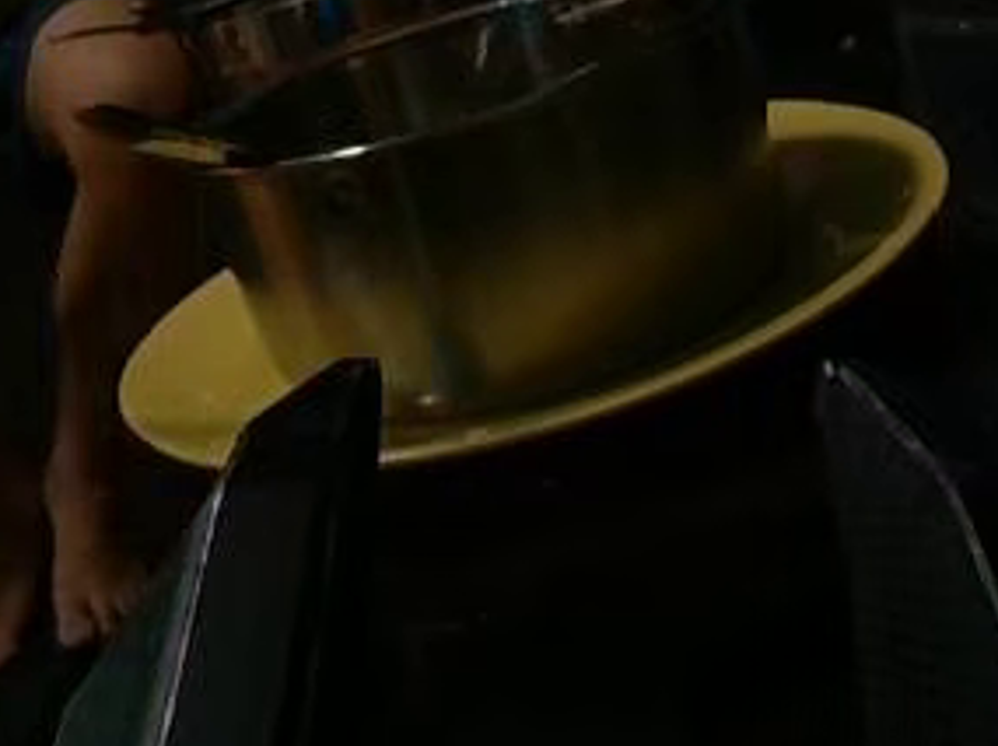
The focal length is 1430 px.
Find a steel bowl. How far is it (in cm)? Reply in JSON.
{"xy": [488, 180], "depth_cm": 28.7}
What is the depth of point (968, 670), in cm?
7.9
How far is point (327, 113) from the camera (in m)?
0.404
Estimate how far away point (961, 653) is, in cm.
8.0
